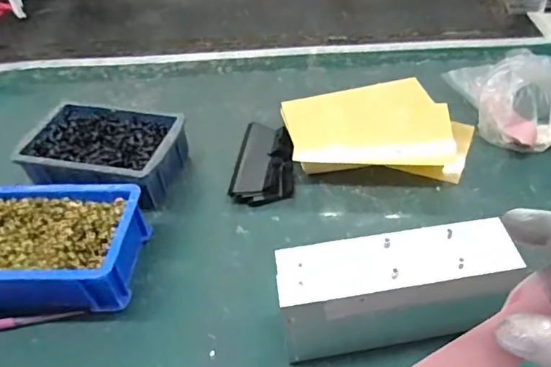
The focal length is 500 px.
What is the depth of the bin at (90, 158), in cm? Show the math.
Endpoints: (27, 134), (182, 169)
Physical size: about 16.2 cm
Size in pixels = sqrt((182 - 27)^2 + (169 - 134)^2) = 159 px
Distance = focal length * physical size / size in pixels = 500 * 16.2 / 159 = 50.9 cm
